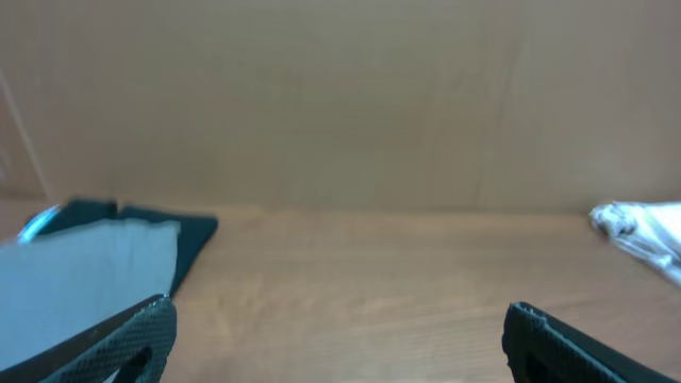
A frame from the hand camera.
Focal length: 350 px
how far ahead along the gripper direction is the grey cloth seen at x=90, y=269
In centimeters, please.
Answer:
Around 23.9 cm forward.
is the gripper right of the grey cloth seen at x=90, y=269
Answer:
Yes.
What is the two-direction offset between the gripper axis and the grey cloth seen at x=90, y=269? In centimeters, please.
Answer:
You'd move 28.5 cm left and 17.7 cm down.
